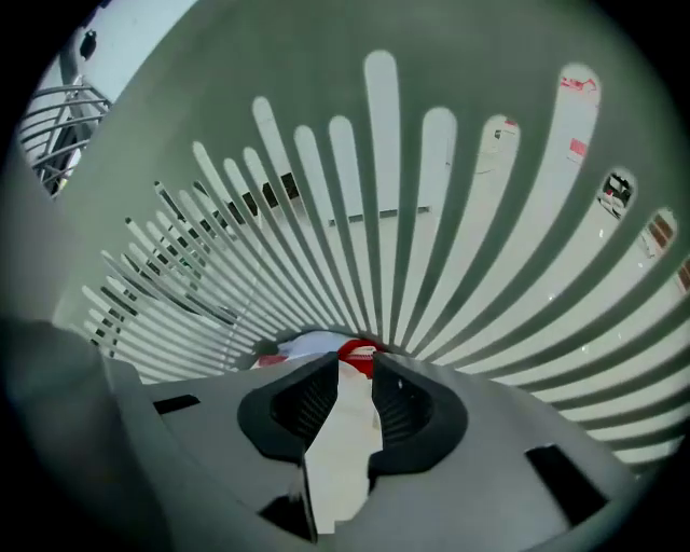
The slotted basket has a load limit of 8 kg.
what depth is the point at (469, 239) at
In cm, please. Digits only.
29.0

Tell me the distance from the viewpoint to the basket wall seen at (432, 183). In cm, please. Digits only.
28.8

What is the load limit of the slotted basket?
The slotted basket's load limit is 8 kg.

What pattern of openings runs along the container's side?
Long, narrow rounded slots

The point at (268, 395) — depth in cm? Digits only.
5.2

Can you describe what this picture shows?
A gripper with black fingertips reaches into a pale slotted basket, with some white and red material beyond the fingertips.

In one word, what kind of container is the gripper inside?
Basket

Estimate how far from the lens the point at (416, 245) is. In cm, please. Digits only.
31.0

